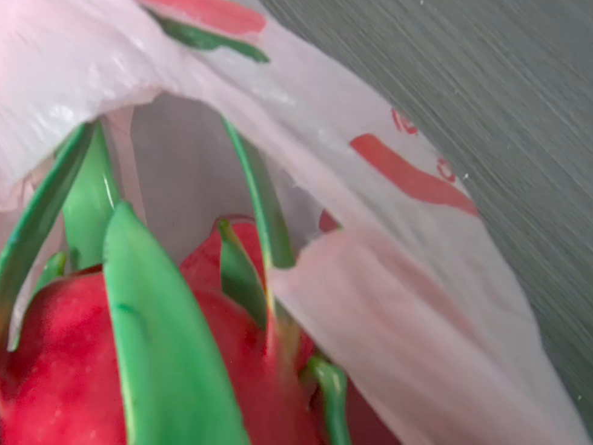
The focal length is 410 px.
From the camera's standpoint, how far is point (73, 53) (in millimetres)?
91

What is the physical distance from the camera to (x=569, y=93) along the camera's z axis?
0.321m

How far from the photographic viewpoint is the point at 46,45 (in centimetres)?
9.2

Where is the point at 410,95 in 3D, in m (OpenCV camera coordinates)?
(0.067, -0.074, 0.296)

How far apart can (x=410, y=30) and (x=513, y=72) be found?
0.228 ft

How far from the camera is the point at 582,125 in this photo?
1.036 ft

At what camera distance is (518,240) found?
0.283 meters

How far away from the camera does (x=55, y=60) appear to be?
0.093 metres

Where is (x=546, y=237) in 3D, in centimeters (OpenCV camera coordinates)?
(13.9, 1.0, 28.7)

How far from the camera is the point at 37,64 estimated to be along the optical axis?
94 mm

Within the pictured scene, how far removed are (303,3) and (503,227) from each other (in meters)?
0.185

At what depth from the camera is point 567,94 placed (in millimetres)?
321

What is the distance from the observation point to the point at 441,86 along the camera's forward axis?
11.92 inches

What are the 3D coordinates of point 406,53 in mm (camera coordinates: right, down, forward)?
(65, -102, 305)

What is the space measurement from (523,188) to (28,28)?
283 millimetres

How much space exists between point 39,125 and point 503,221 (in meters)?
0.264
